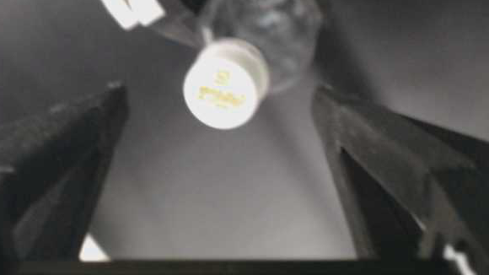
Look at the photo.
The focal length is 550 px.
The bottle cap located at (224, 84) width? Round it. 3cm
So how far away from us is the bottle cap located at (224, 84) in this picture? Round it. 21cm
